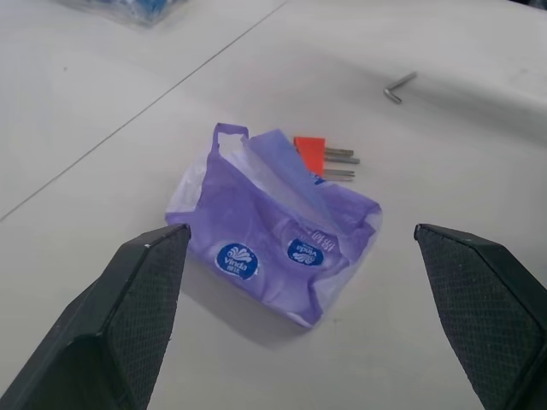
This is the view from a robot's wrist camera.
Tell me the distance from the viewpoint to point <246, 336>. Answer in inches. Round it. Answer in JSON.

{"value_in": 8}

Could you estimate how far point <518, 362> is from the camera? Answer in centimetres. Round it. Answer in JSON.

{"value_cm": 6}

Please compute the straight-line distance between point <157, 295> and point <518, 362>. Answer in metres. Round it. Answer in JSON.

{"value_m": 0.07}

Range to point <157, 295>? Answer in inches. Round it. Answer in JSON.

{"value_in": 3}

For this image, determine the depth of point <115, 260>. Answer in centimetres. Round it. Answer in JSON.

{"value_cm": 7}

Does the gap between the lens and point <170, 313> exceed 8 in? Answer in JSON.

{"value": false}

